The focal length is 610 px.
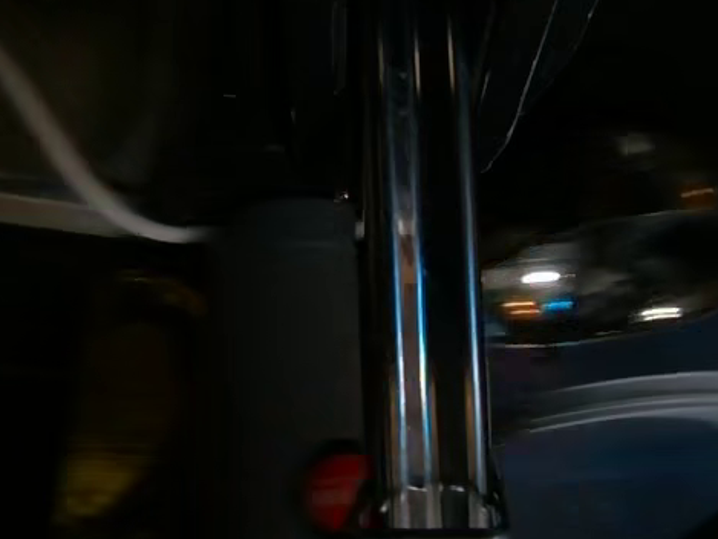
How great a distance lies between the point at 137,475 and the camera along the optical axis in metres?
0.370

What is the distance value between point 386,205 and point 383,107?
0.011 meters

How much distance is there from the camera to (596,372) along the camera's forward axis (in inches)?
15.79

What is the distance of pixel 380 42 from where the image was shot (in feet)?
0.227

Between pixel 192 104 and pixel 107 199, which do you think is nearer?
pixel 192 104

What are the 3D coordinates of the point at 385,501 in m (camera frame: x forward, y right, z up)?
(0.069, 0.003, -0.026)

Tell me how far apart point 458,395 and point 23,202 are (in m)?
0.350

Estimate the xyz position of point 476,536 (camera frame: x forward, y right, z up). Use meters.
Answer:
(0.067, 0.013, -0.029)

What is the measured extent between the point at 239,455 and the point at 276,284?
84mm

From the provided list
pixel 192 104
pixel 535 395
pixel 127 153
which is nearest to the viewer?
pixel 192 104

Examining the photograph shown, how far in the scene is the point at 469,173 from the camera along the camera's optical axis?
0.072 metres

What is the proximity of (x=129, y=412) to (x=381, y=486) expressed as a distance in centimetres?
34.8

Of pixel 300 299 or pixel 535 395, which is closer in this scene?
pixel 300 299

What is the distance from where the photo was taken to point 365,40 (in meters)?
0.070

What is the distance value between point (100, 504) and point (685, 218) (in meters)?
0.353

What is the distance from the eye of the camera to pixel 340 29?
0.071 metres

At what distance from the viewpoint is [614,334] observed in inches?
14.46

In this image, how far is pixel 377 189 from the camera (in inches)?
2.82

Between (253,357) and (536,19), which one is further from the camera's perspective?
(253,357)

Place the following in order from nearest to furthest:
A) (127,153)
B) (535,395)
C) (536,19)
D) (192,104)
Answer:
(536,19), (192,104), (127,153), (535,395)

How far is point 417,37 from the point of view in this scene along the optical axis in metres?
0.069

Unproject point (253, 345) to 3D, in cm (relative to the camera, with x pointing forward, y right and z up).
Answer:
(29.1, -5.1, -3.6)

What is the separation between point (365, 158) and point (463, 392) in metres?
0.029
